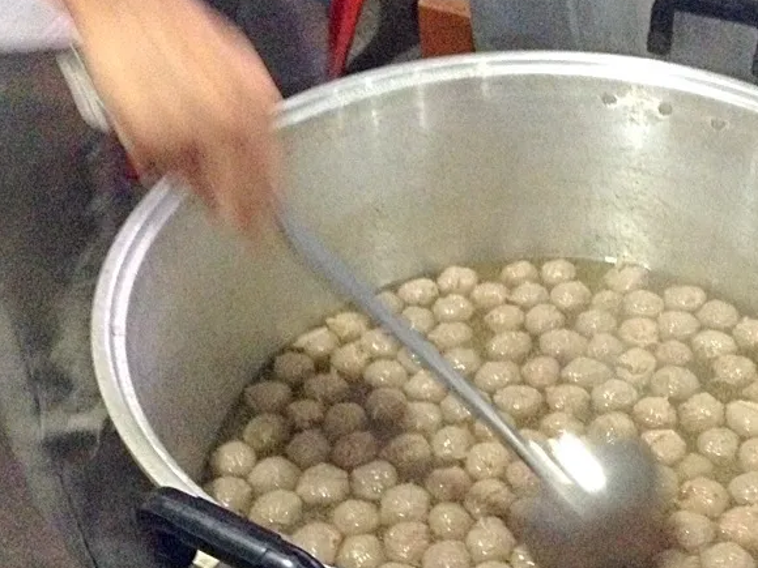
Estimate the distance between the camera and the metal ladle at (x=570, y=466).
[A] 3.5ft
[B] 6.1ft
A
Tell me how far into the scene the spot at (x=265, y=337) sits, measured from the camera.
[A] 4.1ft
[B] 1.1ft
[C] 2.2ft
A
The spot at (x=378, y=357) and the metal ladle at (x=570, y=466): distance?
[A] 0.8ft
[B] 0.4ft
A
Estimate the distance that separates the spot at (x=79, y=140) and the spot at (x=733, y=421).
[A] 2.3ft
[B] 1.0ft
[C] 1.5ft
C
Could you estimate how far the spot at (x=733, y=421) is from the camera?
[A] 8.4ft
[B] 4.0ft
B
